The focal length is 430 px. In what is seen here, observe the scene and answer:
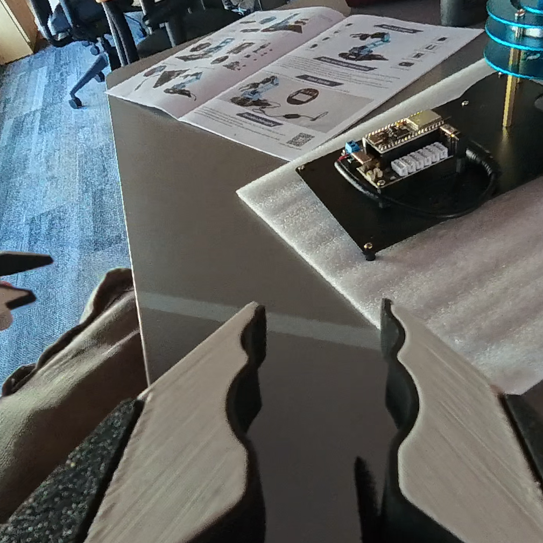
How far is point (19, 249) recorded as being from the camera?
6.693 ft

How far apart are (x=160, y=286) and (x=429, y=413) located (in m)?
0.276

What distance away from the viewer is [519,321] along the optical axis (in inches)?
8.34

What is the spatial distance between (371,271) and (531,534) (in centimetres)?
22.3

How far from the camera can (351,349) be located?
0.237 m

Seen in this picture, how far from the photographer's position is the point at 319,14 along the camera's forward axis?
2.164ft

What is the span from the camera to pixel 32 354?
58.48 inches

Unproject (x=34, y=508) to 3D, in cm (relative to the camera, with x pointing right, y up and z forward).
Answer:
(-3.8, -3.9, 7.0)

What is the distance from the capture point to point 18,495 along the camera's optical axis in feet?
1.147

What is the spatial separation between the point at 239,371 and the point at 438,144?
254 mm

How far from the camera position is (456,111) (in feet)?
1.206

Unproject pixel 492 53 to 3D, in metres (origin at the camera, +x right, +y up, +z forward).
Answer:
(0.159, 0.149, 0.320)

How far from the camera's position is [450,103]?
38.0 cm

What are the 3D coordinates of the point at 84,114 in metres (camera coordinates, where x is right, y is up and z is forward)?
(-1.101, 0.898, 3.063)

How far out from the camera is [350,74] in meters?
0.512
